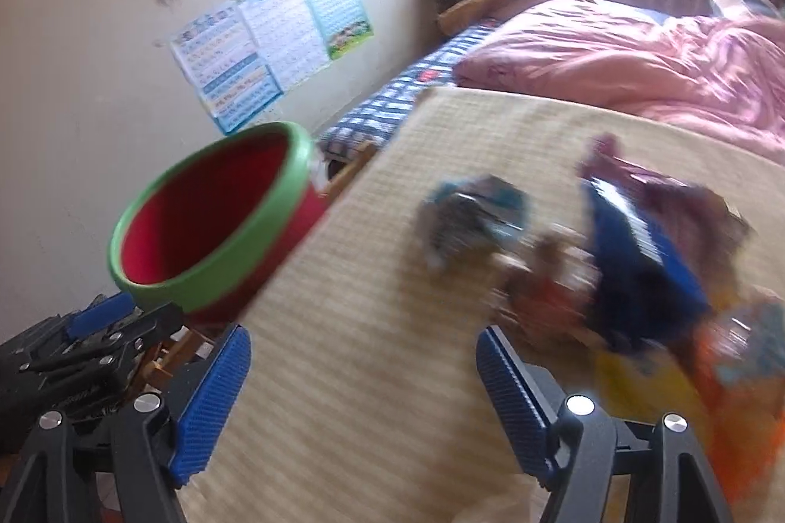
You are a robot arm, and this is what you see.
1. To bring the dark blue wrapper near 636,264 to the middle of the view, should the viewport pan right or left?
right
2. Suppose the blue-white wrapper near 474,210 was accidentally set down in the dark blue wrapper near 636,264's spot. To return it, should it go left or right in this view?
left
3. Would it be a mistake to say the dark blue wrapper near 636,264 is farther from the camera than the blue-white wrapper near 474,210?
yes
